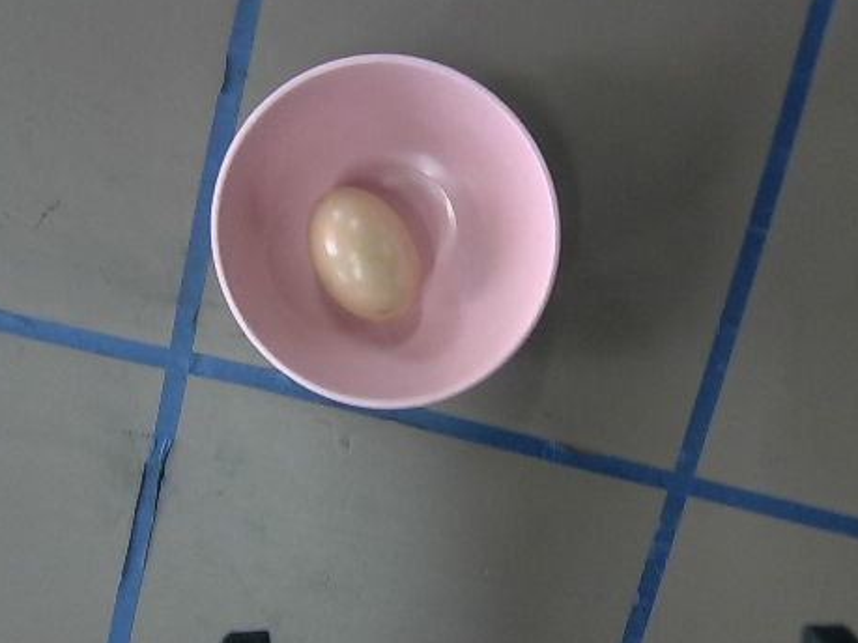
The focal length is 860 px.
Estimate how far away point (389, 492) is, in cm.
41.0
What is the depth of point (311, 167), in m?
0.372
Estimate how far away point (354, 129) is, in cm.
36.7
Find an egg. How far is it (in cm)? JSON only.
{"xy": [359, 242], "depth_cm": 36.2}
